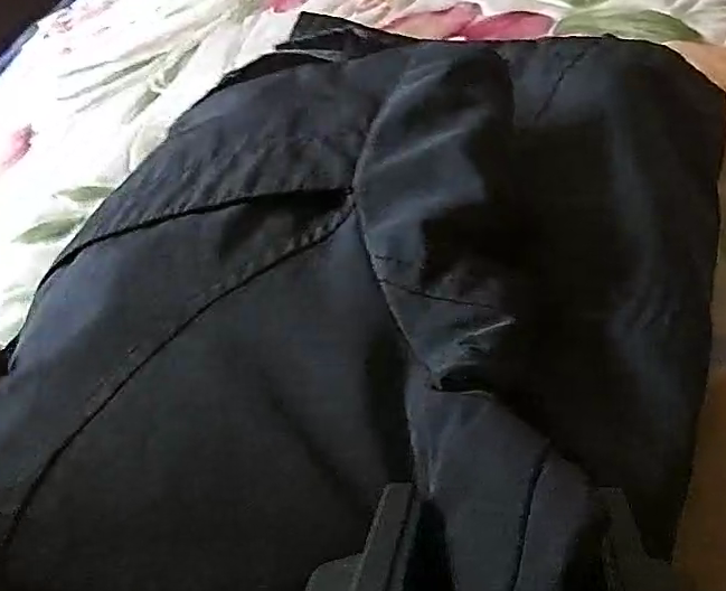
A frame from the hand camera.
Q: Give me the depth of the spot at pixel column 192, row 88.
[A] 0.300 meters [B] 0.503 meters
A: [B]
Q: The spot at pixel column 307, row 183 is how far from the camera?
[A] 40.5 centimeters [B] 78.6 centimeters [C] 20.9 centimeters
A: [C]
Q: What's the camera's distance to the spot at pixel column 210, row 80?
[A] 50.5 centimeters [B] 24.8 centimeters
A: [A]
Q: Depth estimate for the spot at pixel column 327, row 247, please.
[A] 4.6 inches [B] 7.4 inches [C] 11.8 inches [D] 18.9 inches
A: [B]
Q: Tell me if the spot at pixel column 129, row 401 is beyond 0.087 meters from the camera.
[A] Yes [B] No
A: [A]
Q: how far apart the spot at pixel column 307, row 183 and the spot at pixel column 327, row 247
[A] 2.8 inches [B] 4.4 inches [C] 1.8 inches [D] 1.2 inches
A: [D]
